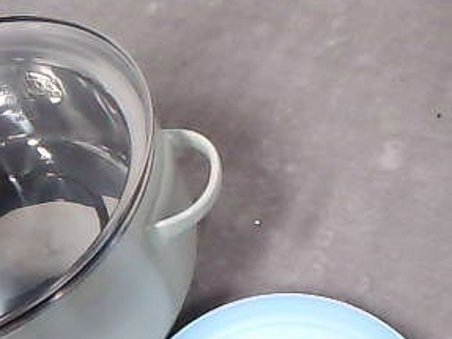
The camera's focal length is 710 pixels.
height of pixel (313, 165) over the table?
~0 millimetres
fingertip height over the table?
~306 millimetres
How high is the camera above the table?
~428 millimetres
